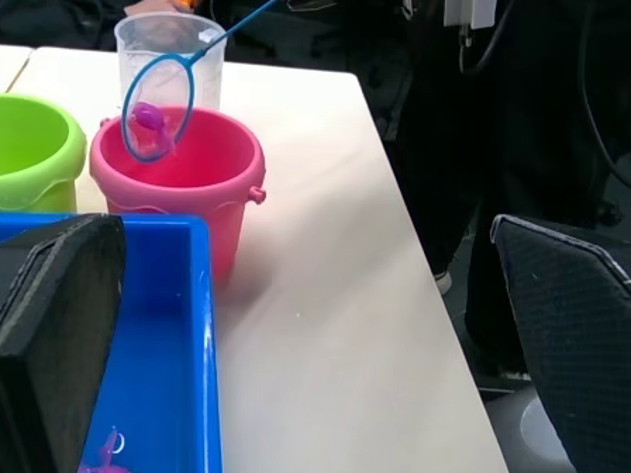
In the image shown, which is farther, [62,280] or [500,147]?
[500,147]

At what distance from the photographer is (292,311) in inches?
14.97

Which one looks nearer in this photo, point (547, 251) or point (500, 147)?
point (547, 251)

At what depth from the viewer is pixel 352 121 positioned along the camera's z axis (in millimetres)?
624

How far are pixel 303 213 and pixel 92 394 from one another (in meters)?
0.40

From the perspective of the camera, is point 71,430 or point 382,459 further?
point 382,459

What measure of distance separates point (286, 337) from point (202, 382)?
133mm

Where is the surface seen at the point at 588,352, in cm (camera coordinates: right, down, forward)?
(3.6, 1.5, 7.6)

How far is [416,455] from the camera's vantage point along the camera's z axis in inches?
12.16

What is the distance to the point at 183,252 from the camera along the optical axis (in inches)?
12.61

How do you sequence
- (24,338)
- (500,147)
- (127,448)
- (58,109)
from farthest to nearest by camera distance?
(500,147) → (58,109) → (127,448) → (24,338)

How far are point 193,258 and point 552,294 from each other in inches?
9.29

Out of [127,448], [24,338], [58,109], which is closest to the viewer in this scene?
[24,338]

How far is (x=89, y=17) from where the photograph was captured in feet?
3.08

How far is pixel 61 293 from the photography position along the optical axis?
65 mm

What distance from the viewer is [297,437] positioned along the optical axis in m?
0.30

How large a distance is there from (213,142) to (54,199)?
114 mm

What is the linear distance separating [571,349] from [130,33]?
1.351 ft

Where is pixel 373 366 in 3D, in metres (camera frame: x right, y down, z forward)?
(0.036, 0.083, 0.355)

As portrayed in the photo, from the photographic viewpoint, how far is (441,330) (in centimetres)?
39.1

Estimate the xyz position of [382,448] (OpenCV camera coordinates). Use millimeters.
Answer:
(37, 118, 308)

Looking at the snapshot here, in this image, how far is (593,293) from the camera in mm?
74

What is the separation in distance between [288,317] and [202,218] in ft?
0.31
